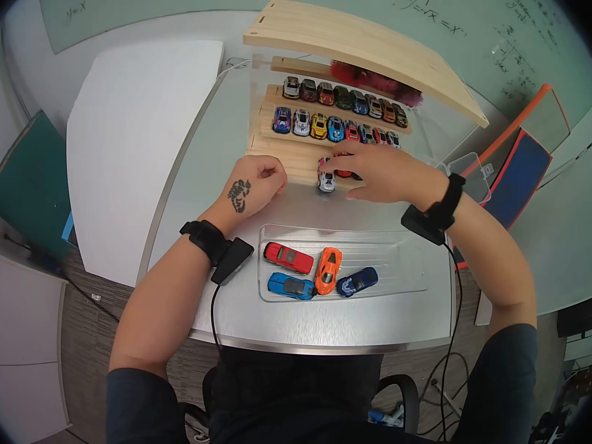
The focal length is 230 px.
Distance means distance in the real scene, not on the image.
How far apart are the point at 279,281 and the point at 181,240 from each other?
0.146 meters

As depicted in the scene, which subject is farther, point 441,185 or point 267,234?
point 267,234

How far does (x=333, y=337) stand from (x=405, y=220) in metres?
0.204

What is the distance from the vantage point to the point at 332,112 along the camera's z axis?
0.400 m

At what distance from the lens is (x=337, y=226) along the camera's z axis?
1.257 feet

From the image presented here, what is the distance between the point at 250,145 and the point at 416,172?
28.7cm

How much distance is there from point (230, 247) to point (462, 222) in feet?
0.991

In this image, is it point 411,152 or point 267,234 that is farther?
point 411,152

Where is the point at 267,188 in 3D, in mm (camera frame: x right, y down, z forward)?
(-38, -46, 303)

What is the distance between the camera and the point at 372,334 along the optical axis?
1.071ft

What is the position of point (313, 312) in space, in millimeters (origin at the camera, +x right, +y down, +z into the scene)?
(28, 135, 322)

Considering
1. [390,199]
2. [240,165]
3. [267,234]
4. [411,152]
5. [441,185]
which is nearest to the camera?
[441,185]

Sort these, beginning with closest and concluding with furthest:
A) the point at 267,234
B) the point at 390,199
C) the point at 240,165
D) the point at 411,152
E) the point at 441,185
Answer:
the point at 441,185 < the point at 390,199 < the point at 240,165 < the point at 267,234 < the point at 411,152

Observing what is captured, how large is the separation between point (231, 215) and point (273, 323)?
165mm

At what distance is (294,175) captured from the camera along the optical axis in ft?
1.311

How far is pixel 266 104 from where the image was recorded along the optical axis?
444 mm

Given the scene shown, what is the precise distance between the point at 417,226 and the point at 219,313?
308mm

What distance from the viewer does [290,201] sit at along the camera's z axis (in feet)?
1.263

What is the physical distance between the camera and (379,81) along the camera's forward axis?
0.344 meters

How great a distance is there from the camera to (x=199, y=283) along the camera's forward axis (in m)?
0.273

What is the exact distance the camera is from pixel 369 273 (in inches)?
13.38

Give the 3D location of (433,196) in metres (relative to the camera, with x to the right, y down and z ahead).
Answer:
(0.164, -0.030, 0.232)
